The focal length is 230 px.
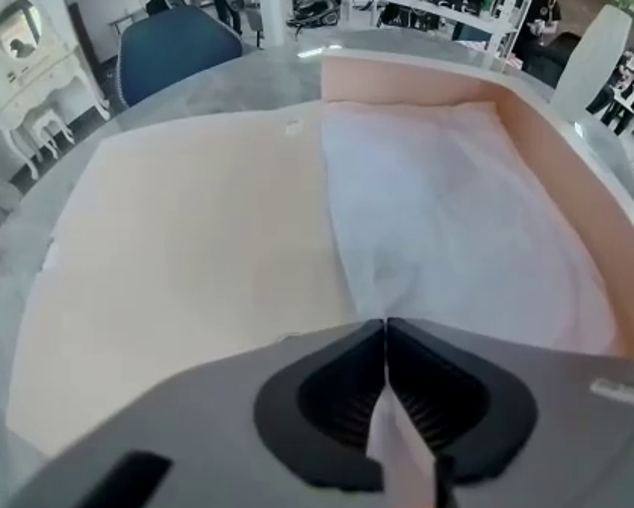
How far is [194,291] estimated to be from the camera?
142 mm

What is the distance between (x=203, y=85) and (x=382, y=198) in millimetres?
327

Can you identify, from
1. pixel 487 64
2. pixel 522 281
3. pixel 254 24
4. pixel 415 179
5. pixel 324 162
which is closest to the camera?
pixel 522 281

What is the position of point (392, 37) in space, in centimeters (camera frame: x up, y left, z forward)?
(50.2, -14.7, 36.5)

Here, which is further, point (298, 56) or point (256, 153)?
point (298, 56)

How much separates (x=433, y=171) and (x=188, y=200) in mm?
189

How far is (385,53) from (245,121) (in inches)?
6.11

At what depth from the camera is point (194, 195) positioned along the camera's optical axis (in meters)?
0.175

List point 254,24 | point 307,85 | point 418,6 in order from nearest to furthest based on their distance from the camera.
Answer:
1. point 307,85
2. point 418,6
3. point 254,24

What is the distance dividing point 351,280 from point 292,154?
11.7 cm

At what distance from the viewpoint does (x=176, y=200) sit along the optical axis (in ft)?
0.576

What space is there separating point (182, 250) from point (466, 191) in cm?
20.0

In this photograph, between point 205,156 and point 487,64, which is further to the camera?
point 487,64

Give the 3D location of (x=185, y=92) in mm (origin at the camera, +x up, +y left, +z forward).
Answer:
(216, 204, 273)

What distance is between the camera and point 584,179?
8.8cm

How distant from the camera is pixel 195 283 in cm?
14.4

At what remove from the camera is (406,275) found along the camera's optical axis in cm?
12.4

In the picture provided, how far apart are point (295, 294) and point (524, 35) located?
10.022ft

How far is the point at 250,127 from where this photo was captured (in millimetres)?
207

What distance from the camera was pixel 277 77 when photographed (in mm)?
268

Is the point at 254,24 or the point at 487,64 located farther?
the point at 254,24

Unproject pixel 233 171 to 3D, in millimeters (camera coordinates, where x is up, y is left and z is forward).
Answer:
(64, 70, 181)

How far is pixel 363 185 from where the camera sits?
0.156m
